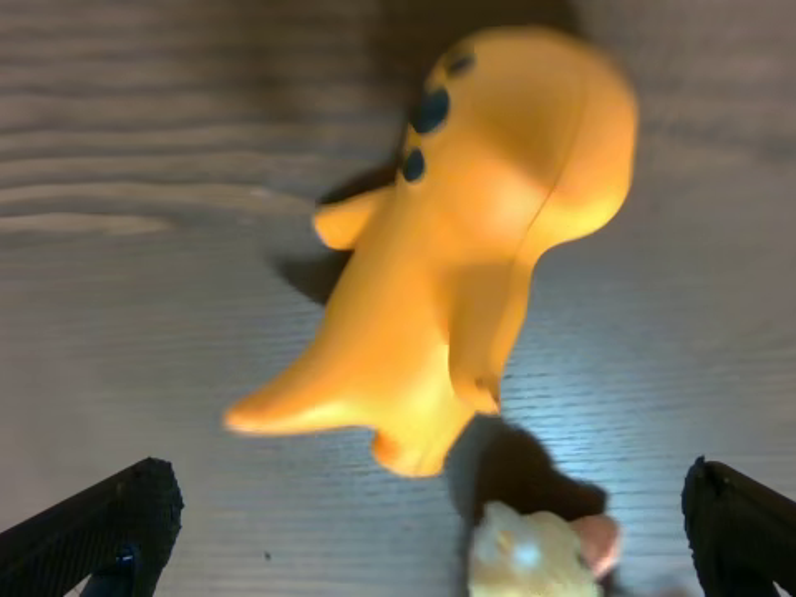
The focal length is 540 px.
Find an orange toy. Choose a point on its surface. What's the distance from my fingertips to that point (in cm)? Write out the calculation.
Where the fingertips would meet: pixel (420, 489), depth ≈ 9.5 cm
Orange toy: pixel (518, 151), depth ≈ 13.8 cm
Forward = object depth − fingertip depth = 13.8 − 9.5 = 4.3 cm
Right of the fingertips ≈ 2.5 cm
Down from the fingertips ≈ -7.1 cm
Total distance = √(forward² + right² + down²) = √(4.3² + 2.5² + (-7.1)²) = 8.7 cm
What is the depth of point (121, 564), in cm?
8.3
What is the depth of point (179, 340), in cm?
21.9
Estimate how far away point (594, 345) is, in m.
0.22
